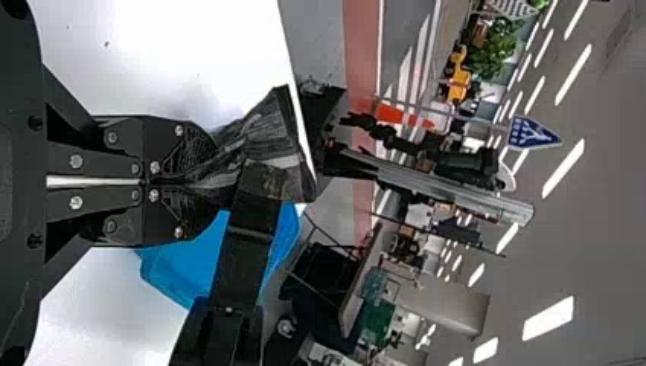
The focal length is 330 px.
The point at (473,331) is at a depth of 6.495 metres.
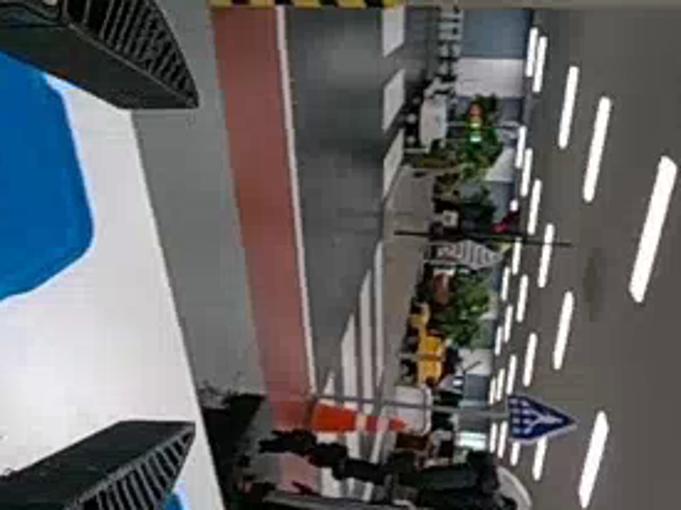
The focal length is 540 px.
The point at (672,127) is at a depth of 4.035 metres.
